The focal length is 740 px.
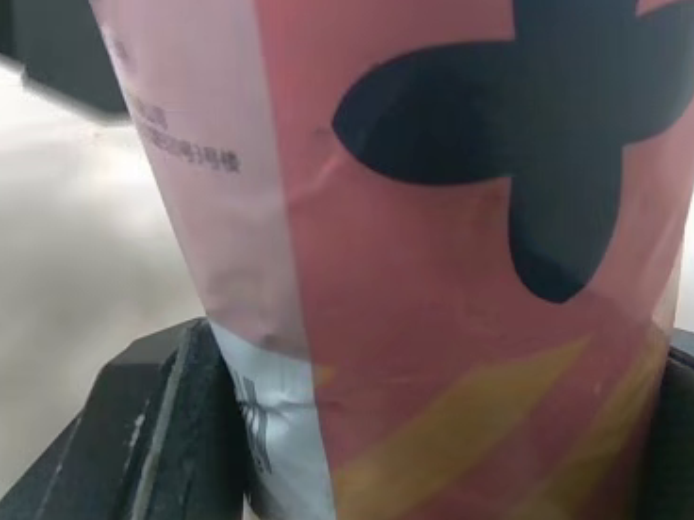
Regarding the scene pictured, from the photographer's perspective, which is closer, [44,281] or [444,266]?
[444,266]

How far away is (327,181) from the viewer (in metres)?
0.056

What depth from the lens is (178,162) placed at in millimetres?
62

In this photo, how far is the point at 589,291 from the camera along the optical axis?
61mm

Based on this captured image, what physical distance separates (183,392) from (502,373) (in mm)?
32

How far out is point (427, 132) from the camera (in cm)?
5.4

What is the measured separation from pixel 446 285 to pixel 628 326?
0.019 meters

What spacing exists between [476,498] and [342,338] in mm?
21

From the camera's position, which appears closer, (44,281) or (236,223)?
(236,223)

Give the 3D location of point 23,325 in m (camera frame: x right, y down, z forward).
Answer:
(-0.074, 0.015, 0.169)

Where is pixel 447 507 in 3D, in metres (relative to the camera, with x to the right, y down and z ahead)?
(0.009, 0.023, 0.069)

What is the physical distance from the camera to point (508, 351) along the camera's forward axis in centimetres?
6.1

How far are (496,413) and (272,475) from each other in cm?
2.5

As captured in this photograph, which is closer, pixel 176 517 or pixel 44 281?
pixel 176 517

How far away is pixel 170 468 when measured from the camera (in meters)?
0.065

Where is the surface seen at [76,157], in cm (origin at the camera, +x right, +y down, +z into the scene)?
(-9.1, -3.4, 24.9)

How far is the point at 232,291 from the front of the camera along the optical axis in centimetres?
6.5

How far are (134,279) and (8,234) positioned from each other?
0.052 metres

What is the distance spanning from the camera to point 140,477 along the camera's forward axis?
0.064 meters

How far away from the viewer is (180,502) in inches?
2.48
